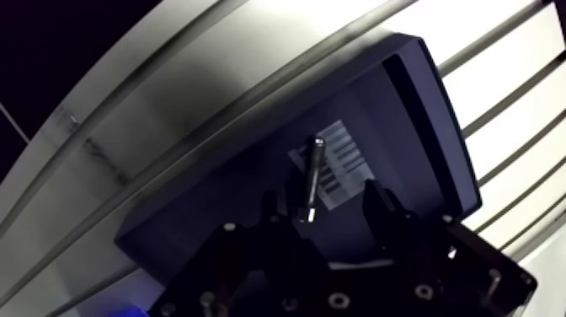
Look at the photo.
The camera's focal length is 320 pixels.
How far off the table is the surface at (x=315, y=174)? 16 mm
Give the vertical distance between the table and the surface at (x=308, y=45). 0 mm
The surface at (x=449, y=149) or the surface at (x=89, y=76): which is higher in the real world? the surface at (x=449, y=149)
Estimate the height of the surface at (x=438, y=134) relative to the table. 29 mm
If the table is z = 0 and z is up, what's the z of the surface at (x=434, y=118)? 29 mm
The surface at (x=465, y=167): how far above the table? 29 mm
